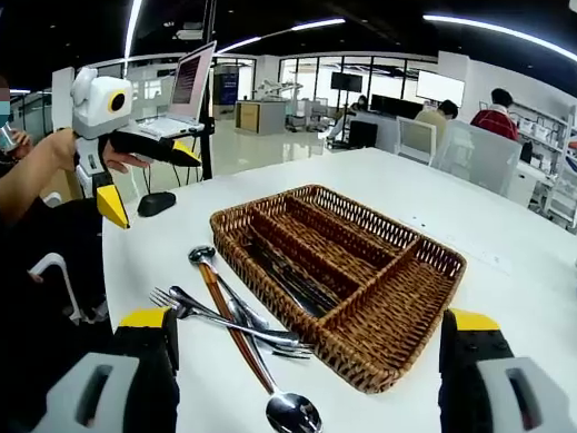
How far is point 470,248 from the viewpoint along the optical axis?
337mm

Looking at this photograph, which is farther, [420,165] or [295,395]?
[420,165]

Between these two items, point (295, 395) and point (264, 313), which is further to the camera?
point (264, 313)

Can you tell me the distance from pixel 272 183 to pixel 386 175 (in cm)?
33.1

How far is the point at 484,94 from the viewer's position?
8.457ft

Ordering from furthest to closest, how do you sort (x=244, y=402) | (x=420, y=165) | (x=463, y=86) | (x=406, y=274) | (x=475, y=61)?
1. (x=475, y=61)
2. (x=463, y=86)
3. (x=420, y=165)
4. (x=406, y=274)
5. (x=244, y=402)

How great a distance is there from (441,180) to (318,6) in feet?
13.546

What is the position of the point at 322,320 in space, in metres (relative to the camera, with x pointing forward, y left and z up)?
(0.207, -0.031, -0.099)

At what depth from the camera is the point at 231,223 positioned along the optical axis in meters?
0.367

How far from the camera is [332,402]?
165mm

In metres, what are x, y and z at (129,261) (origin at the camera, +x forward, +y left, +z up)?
(0.329, 0.272, -0.077)

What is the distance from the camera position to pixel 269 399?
0.171 m

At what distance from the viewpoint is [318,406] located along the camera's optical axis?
0.163 m

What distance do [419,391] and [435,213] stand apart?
396 millimetres

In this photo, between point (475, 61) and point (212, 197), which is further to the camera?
point (475, 61)

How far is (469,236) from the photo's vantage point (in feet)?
1.206

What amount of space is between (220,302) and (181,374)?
0.351 ft

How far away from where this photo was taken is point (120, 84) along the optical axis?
0.166 meters

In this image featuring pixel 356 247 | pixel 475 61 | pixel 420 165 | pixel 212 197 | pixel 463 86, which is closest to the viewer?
pixel 356 247

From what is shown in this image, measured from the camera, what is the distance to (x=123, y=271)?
307 mm

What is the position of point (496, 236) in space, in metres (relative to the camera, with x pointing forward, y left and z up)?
(0.359, -0.447, -0.049)

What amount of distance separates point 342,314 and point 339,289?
0.054 meters

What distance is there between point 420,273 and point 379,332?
121mm
